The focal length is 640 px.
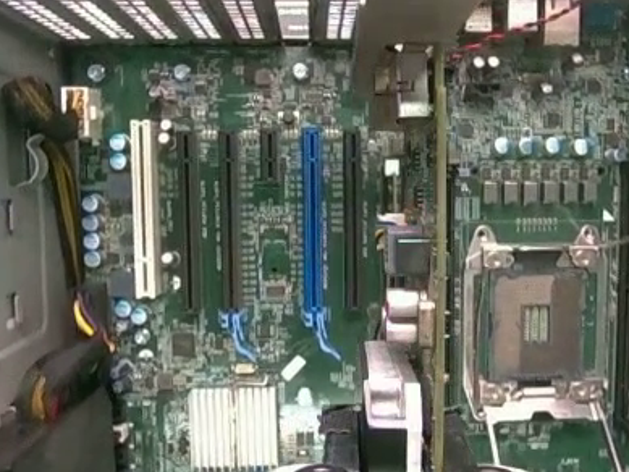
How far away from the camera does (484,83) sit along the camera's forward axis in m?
0.31

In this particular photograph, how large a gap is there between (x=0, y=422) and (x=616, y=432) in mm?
294

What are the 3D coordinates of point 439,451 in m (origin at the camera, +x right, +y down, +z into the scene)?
(0.024, 0.041, 0.120)

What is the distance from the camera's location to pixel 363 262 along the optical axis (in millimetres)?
322

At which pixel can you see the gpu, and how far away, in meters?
(393,409), 0.126 meters

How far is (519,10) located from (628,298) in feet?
0.52

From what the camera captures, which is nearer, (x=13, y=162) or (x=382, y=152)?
(x=13, y=162)

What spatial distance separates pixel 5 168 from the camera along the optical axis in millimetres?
266

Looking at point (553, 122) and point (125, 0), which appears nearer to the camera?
point (125, 0)

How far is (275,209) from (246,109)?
0.05 m

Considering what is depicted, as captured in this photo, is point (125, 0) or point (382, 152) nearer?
point (125, 0)

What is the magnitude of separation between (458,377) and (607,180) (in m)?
0.13

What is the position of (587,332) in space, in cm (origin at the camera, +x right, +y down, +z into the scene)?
(14.4, 5.1, 32.6)

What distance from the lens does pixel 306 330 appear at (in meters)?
0.33

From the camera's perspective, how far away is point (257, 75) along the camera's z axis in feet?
1.04

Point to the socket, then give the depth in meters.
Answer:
(536, 317), 0.326 meters

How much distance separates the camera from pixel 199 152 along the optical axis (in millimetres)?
322

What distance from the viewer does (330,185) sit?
0.32 meters

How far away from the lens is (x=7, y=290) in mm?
266
